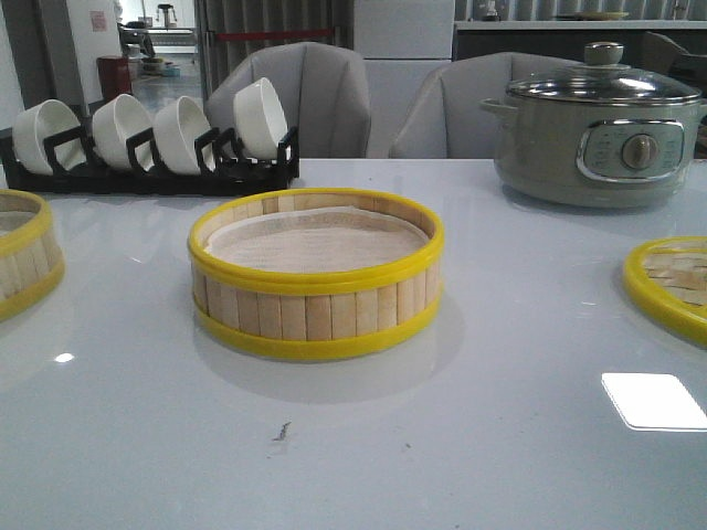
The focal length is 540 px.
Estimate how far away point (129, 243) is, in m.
0.620
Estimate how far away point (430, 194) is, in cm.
78.3
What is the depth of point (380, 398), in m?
0.368
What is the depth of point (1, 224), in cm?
57.9
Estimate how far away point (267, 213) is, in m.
0.561
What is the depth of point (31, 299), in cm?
47.3
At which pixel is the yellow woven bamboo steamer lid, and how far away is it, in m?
(667, 277), 0.471 m
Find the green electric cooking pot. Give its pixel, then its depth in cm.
(631, 152), 62.4 cm
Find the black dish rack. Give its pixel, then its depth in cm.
(218, 173), 75.7 cm
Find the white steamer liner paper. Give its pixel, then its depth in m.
(313, 240), 0.546 m
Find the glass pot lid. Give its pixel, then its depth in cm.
(603, 75), 69.8 cm
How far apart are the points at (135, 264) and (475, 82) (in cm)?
79.6
